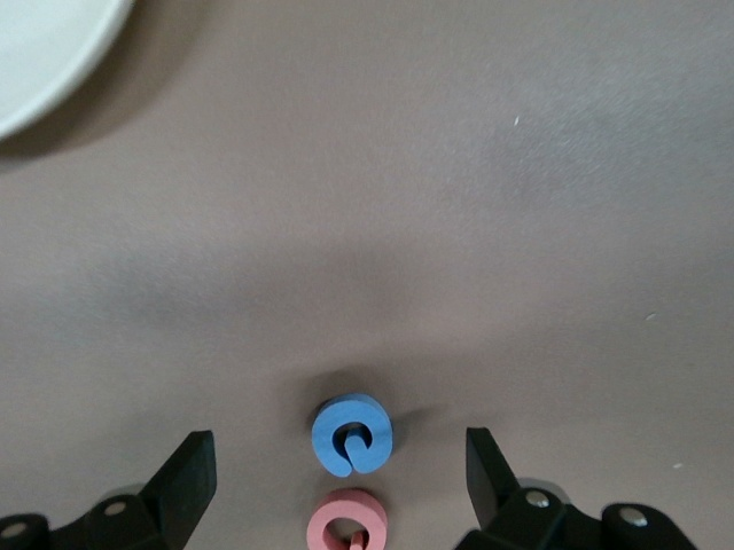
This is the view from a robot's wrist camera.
> The plate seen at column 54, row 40 left of the gripper? Format: JSON
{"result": true}
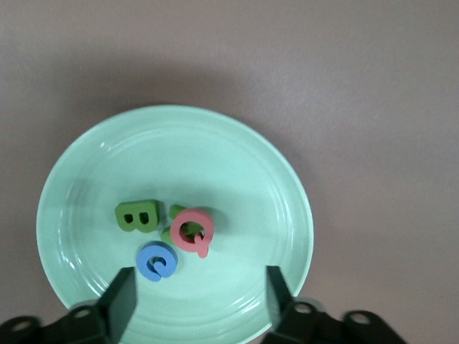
> The plate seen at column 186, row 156 left of the gripper? Format: JSON
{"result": true}
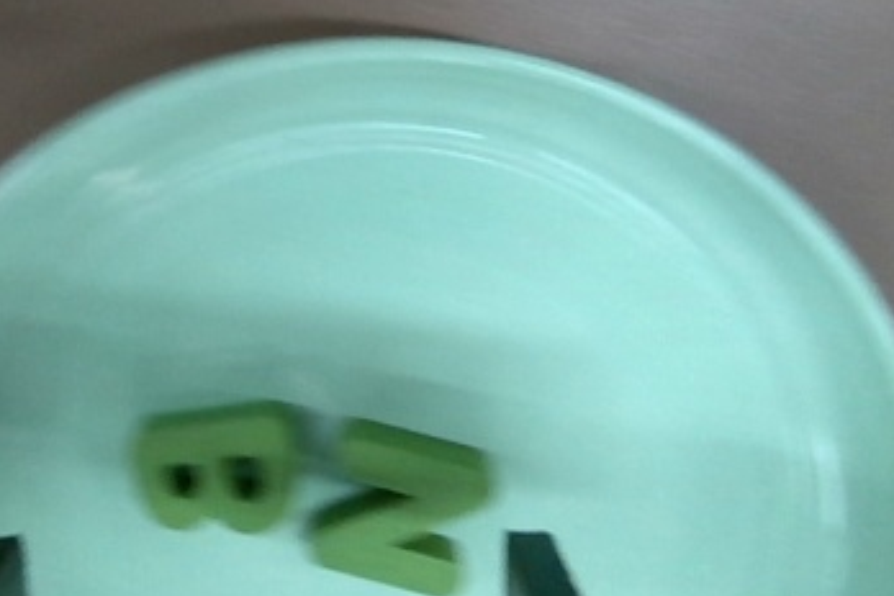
> The green N-shaped letter seen at column 371, row 535 left of the gripper? Format: JSON
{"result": false}
